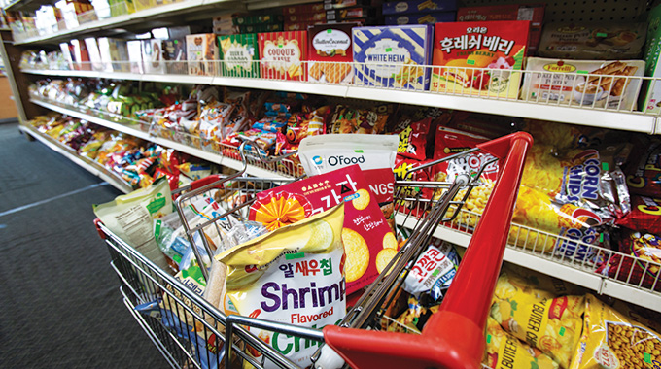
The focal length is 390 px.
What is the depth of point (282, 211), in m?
0.612
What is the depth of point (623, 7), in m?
0.839
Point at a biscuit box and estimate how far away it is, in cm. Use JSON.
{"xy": [356, 217], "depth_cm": 64.1}
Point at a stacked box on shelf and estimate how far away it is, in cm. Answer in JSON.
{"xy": [509, 16], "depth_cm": 82.1}
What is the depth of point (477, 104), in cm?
79.8
